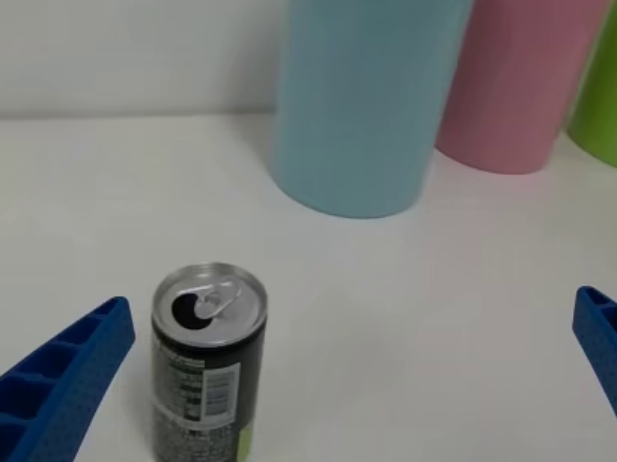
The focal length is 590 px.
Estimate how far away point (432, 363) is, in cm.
38.8
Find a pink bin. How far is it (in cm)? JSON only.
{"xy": [527, 41], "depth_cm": 56.6}
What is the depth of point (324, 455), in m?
0.320
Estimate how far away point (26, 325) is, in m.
0.368
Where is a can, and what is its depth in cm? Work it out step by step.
Location: (206, 336)
Opposite edges: (152, 373), (259, 373)
Apparent size = 259 - 152 = 107 px
Actual size ~ 4.9 cm
Depth = focal length * actual size / apparent size = 590 * 4.9 / 107 = 27.0 cm
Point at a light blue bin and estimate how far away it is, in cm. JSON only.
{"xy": [372, 44], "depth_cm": 44.2}
